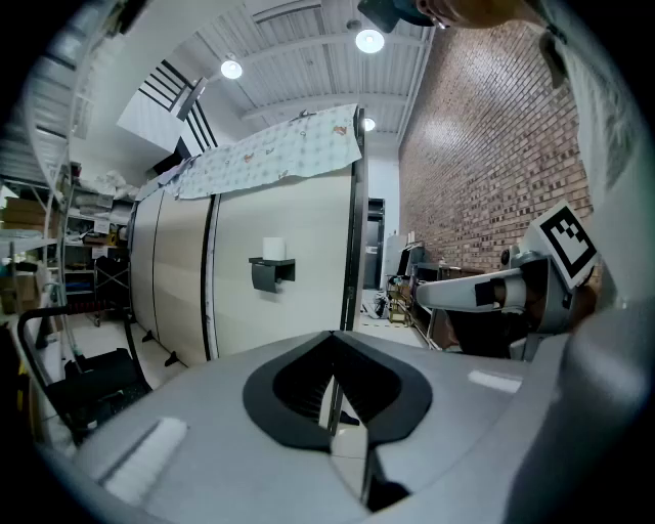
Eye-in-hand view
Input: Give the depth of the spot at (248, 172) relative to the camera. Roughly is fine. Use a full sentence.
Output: The camera's distance to the spot at (248, 172) comes out to 74 cm.
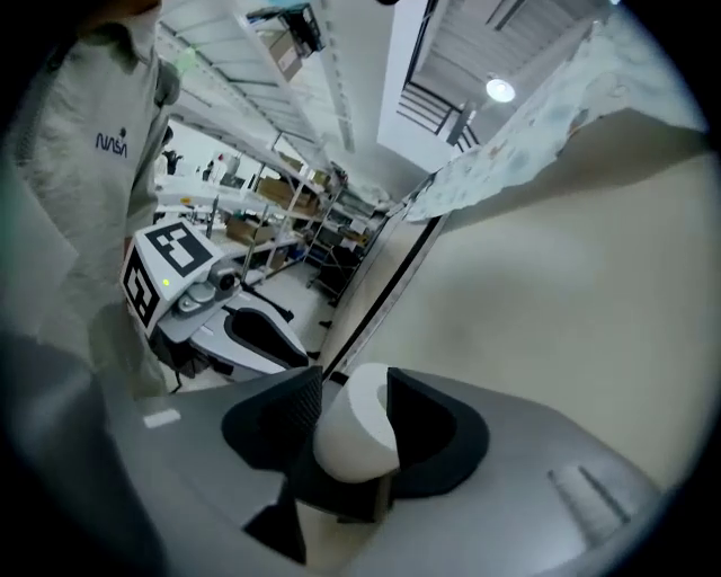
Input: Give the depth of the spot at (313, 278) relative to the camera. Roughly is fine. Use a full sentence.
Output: The camera's distance to the spot at (313, 278) comes out to 270 cm.
